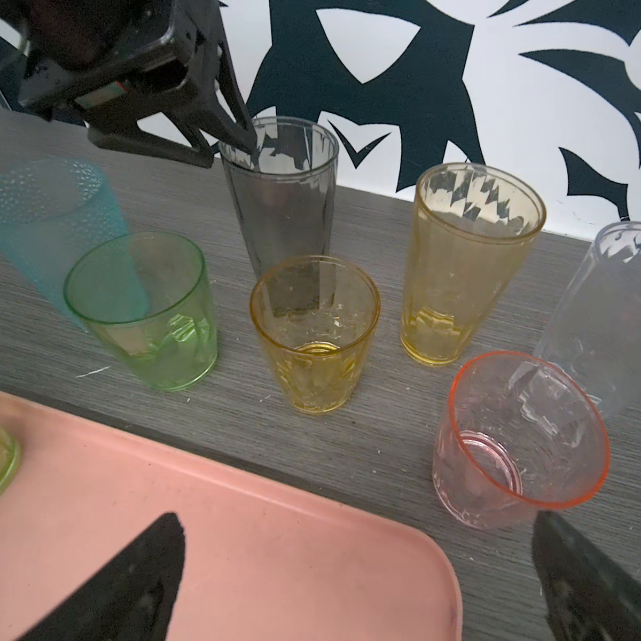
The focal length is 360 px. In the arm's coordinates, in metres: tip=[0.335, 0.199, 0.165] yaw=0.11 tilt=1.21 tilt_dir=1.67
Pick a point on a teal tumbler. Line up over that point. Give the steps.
Teal tumbler: at (48, 222)
Where the gripper would land: (348, 607)
Gap right in the image ≈ -0.191 m
Gap up in the image ≈ 0.172 m
Image right, in the arm's axes = (cos(yaw), sin(yaw)) = (cos(0.11), sin(0.11)) = (0.994, 0.110)
Image up, in the arm's axes = (-sin(yaw), cos(yaw)) = (-0.110, 0.994)
Move = gap right * image right + gap up * image up = -0.191 * (0.994, 0.110) + 0.172 * (-0.110, 0.994) = (-0.209, 0.150) m
Target = tip + move = (0.335, 0.199) + (-0.209, 0.150) = (0.126, 0.349) m
Distance to move = sqrt((-0.209)^2 + 0.150^2) = 0.257 m
Lined up to begin with (within 0.02 m)? 0.257 >= 0.02, so no
